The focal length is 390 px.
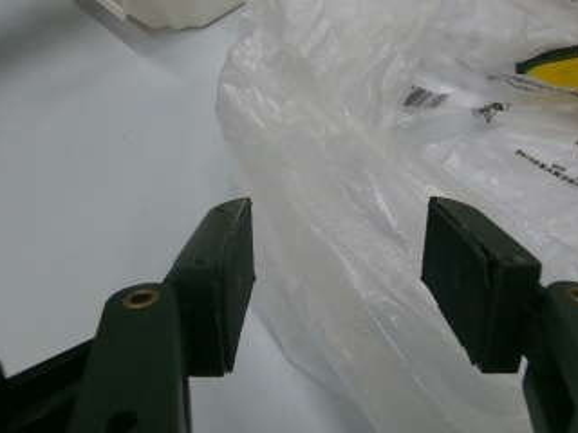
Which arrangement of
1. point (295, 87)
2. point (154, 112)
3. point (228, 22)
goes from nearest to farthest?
point (295, 87), point (154, 112), point (228, 22)

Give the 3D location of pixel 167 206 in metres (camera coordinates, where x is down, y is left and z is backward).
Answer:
(-0.006, 0.068, -0.225)

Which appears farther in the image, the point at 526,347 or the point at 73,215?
the point at 73,215

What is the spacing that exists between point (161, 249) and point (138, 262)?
0.043 ft

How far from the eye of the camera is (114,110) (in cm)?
28.9

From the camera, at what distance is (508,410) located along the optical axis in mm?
119

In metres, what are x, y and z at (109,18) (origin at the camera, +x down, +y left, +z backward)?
(-0.182, 0.164, -0.370)

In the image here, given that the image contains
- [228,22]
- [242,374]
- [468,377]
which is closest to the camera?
[468,377]

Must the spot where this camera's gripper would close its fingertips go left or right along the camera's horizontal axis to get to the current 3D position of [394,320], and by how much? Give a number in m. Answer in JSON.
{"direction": "right", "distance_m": 0.026}

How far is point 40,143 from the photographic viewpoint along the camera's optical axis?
286mm

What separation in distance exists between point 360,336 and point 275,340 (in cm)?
3.7

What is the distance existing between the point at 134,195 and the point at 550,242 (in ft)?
0.713

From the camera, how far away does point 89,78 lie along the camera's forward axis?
0.321 metres

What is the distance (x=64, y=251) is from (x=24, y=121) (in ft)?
0.468

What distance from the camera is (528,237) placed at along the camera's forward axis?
0.167 meters

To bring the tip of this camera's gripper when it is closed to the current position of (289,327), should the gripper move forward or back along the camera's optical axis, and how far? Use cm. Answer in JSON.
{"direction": "forward", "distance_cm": 5.6}

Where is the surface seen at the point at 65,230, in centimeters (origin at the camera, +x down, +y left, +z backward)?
(0.8, 12.6, -23.2)

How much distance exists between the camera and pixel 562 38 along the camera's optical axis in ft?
0.599

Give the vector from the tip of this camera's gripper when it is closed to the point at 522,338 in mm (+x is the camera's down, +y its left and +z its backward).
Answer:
(17, -28, 40)

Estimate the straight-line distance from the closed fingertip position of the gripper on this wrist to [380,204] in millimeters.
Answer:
83

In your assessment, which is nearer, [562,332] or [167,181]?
[562,332]

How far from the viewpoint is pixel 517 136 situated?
19.8cm

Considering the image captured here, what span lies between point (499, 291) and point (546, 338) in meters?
0.011

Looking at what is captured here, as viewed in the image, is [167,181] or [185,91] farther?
[185,91]

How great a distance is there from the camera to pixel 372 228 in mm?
180

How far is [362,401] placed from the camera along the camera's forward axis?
0.144 m

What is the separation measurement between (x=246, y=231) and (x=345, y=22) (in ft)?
0.592
